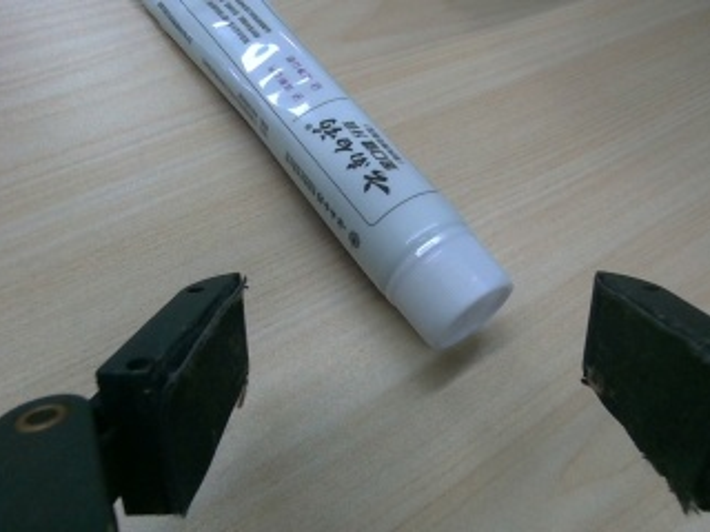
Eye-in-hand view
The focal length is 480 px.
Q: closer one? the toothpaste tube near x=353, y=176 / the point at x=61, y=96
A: the toothpaste tube near x=353, y=176
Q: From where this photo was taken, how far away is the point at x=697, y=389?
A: approximately 6.4 centimetres
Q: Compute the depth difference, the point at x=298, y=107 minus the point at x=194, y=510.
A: approximately 3.5 centimetres
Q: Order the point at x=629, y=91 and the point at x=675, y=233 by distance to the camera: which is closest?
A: the point at x=675, y=233
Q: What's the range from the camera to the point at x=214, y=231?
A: approximately 15.0 centimetres
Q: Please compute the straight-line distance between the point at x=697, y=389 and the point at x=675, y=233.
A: approximately 11.9 centimetres
